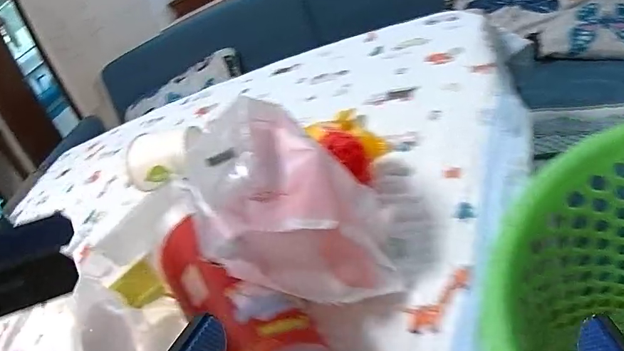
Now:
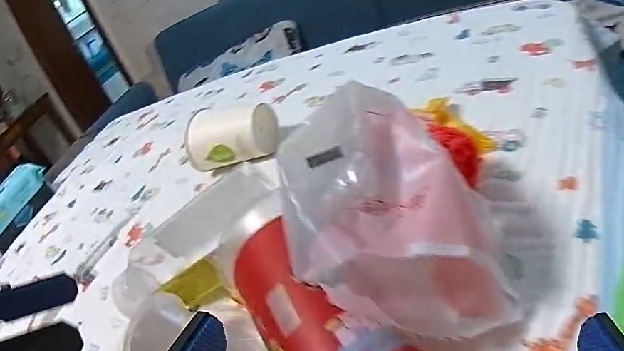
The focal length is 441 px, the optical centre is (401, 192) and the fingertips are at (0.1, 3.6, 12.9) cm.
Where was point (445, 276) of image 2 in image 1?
[328, 252]
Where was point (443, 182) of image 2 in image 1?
[317, 171]
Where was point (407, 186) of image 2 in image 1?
[288, 177]
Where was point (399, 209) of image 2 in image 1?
[281, 196]
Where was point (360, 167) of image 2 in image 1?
[249, 164]
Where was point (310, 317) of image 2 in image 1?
[216, 290]
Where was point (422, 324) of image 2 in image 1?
[307, 290]
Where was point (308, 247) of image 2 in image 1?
[207, 230]
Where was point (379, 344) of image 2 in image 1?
[269, 307]
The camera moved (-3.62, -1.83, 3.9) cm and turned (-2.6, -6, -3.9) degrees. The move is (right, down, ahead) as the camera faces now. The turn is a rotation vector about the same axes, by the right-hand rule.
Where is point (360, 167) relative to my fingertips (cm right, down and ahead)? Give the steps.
Same point in image 1: (249, 164)
Lens distortion: too large to triangulate
Estimated depth ≈ 17.9 cm
Right of the camera = (x - centre x) * depth / focal length = (360 - 401) * 17.9 / 441 = -1.7 cm
Down from the camera = (y - centre y) * depth / focal length = (167 - 192) * 17.9 / 441 = -1.0 cm
From the fingertips = (right, down, depth) - fingertips = (-1.7, -1.0, 17.9) - (0.1, 3.6, 12.9) = (-1.8, -4.6, 5.0) cm
Between the fingers? no
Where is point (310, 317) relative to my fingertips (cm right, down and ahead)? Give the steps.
Same point in image 1: (216, 290)
Lens distortion: large, but it has little effect on this depth
Corrected for the turn = (216, 290) rotated by (2.6, 6, 3.9) degrees = (264, 255)
Disparity in y = 255 - 317 = -62 px
Pixels from centre = 255 - 192 = 63 px
Depth = (focal length * move down - pixels from centre * move ahead) / disparity = (441 * (-1.83) - 63 * 3.9) / (-62) = (-807.03 - 245.7) / (-62) = -1052.73 / (-62) = 17.0 cm
Right of the camera ≈ -3.6 cm
Down from the camera ≈ 5.0 cm
From the fingertips = (right, down, depth) - fingertips = (-3.6, 5.0, 17.0) - (0.1, 3.6, 12.9) = (-3.7, 1.4, 4.1) cm
Between the fingers? no
